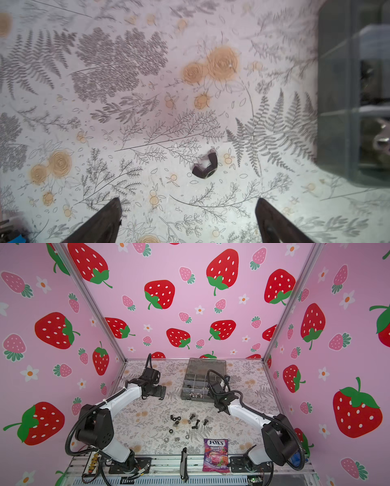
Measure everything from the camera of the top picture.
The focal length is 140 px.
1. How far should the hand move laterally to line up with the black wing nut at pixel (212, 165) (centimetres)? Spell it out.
Right: three centimetres.
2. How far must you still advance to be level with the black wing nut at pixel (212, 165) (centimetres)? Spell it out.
Seven centimetres.
